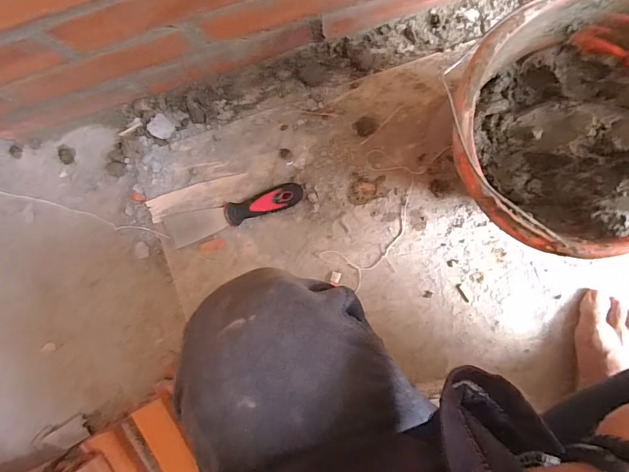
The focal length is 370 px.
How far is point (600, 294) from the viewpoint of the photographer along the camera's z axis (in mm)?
511

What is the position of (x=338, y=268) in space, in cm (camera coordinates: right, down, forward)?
(3.3, 4.6, 53.1)

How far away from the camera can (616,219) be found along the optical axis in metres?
0.367

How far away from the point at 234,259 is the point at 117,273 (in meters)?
0.180

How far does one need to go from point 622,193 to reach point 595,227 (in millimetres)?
54

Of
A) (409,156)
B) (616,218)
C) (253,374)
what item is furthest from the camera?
(409,156)

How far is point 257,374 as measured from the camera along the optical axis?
0.649 feet

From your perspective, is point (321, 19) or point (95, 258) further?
point (95, 258)

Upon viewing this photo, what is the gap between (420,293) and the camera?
52.8 cm

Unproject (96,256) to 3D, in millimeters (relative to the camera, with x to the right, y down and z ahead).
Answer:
(-320, 30, 527)

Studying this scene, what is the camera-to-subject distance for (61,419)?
57.9 centimetres

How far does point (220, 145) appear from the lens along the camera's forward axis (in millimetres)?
519

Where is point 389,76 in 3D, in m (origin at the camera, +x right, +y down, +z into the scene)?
(0.099, -0.210, 0.502)

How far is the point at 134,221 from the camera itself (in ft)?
1.756

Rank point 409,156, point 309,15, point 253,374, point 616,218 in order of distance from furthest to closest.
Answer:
point 409,156 > point 309,15 > point 616,218 > point 253,374

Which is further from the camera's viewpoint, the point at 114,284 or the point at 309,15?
the point at 114,284

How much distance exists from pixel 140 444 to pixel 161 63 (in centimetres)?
52.9

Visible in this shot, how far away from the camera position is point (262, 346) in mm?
200

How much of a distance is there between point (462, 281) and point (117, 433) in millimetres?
535

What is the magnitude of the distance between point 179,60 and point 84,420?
0.546 m

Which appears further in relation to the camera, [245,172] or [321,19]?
[245,172]

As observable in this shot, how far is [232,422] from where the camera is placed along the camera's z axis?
0.197m

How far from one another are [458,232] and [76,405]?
2.112 ft
